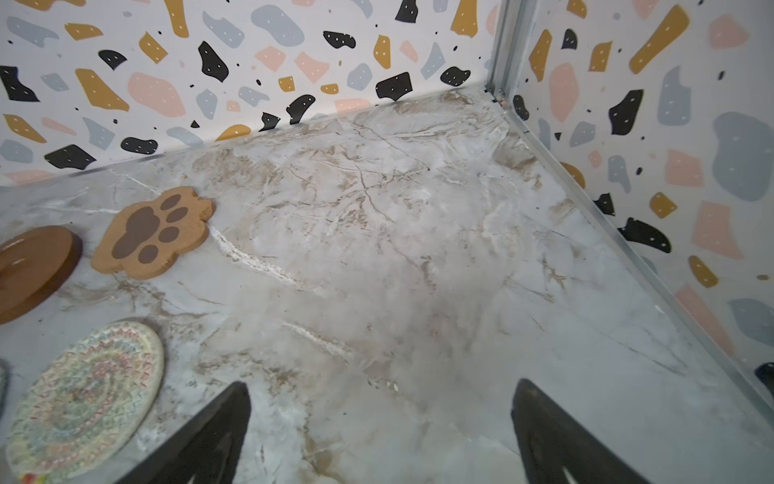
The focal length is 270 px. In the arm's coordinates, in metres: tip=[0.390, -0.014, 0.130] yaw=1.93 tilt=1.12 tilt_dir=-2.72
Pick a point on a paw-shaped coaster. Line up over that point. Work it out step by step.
Paw-shaped coaster: pixel (157, 229)
Going straight down, the gripper lands at: (398, 427)
Offset right in the picture ~ -0.259 m
Offset up in the picture ~ 0.176 m
Picture right, in the arm's axes = (cos(yaw), sin(yaw)) = (cos(1.93), sin(1.93)) = (-0.352, 0.936)
Picture up, in the arm's axes = (-sin(yaw), cos(yaw)) = (-0.936, -0.352)
Move = offset right * picture right + offset up * picture up = -0.259 * (-0.352, 0.936) + 0.176 * (-0.936, -0.352) = (-0.074, -0.304) m
Goal = tip + move = (0.390, -0.014) + (-0.074, -0.304) = (0.316, -0.318) m
Distance to move = sqrt((-0.074)**2 + (-0.304)**2) = 0.313 m
Lined up before moving (within 0.02 m)? 0.313 >= 0.02, so no
